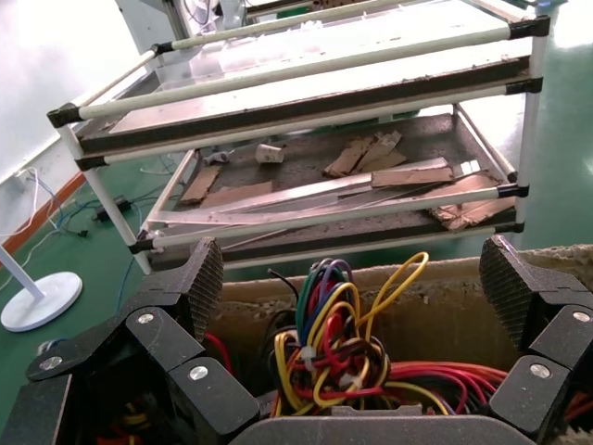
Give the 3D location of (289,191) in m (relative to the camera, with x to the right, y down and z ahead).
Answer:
(-0.021, -0.101, 1.331)

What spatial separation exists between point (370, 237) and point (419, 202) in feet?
0.567

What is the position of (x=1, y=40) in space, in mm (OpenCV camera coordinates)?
(-1746, -1080, 2510)

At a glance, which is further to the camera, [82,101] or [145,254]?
[145,254]

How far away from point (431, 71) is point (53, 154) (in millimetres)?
2740

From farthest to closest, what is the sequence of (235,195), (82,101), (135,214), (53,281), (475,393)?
(135,214), (53,281), (235,195), (82,101), (475,393)

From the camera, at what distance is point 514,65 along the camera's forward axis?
80.7 cm

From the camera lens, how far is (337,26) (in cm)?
127.5

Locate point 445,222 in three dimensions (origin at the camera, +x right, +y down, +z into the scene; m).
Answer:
(0.395, -0.001, 1.049)

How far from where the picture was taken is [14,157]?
2.548 meters

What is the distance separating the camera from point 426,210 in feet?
3.670

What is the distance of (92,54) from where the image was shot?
319.0 centimetres

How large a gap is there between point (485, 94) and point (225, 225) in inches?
30.75

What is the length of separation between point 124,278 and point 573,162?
7.484ft

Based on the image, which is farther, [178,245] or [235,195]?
[235,195]

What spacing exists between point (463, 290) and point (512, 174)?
3.086 ft

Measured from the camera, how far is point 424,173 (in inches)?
47.71

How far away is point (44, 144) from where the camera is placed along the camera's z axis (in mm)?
2745

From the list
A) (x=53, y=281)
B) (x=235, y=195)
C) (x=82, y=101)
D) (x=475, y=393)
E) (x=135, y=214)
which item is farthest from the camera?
(x=135, y=214)

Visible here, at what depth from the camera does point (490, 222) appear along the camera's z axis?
3.364 ft

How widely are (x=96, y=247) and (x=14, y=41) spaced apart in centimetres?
140.9

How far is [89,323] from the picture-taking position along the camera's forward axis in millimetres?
1833

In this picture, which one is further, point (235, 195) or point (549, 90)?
point (549, 90)
